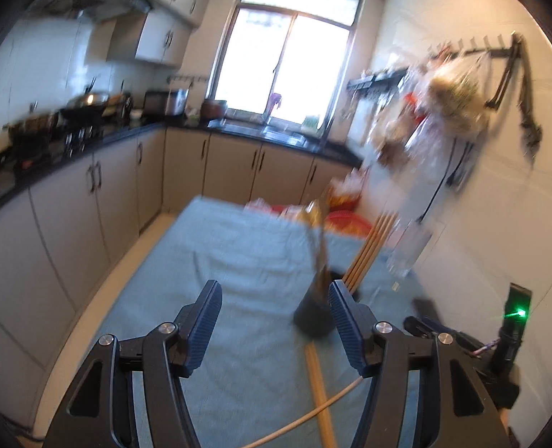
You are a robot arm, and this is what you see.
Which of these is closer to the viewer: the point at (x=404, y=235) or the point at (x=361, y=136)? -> The point at (x=404, y=235).
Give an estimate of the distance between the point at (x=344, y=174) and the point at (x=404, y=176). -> 61cm.
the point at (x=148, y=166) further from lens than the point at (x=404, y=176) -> Yes.
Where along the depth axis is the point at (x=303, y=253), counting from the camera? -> 54cm.
